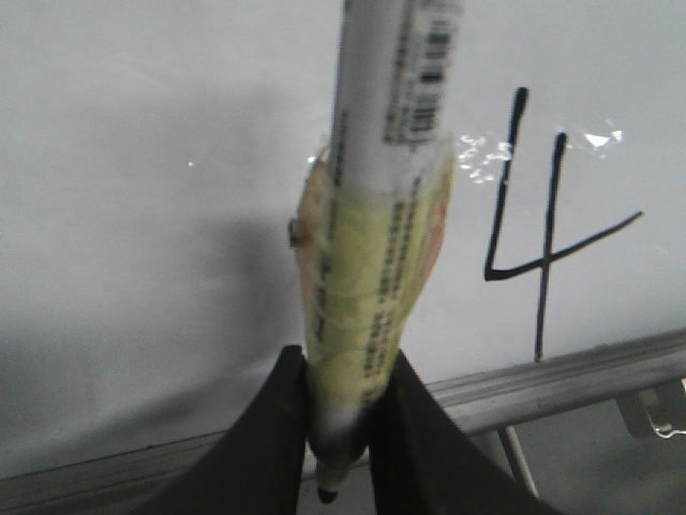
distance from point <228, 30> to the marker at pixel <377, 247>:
3.0 in
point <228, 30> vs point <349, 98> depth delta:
2.3 in
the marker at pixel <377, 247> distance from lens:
3.1 in
